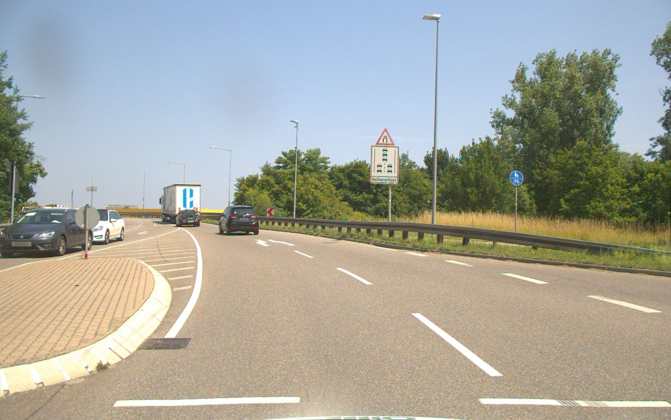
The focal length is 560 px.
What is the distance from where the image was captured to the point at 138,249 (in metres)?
20.7

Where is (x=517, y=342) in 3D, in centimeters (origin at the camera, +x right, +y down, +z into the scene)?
(195, 144, 625)

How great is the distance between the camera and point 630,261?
12.6m

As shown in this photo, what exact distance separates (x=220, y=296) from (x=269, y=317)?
2.16 metres

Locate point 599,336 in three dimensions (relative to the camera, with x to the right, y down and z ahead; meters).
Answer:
(2.98, 1.42, 6.50)

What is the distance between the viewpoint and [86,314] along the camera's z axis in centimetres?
709

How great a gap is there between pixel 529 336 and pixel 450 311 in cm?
169

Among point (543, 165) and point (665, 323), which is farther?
point (543, 165)

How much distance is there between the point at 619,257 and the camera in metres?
13.3

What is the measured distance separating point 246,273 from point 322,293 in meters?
3.57

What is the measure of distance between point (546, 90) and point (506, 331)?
2907 inches

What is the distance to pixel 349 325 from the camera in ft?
23.6

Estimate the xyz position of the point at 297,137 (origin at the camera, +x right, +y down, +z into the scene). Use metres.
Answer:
(-3.54, -5.43, 46.41)

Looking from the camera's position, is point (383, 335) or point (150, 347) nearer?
point (150, 347)

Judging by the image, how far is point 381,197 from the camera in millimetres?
66906

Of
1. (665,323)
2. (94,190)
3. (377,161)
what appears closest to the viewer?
(665,323)

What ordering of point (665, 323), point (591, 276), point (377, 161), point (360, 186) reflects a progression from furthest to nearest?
point (360, 186) → point (377, 161) → point (591, 276) → point (665, 323)

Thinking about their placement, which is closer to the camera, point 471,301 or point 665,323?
point 665,323

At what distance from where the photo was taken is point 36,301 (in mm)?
8090

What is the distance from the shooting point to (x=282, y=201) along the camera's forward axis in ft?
191

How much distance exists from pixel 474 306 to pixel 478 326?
1337 mm

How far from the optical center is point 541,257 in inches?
555

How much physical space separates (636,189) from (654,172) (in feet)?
9.56
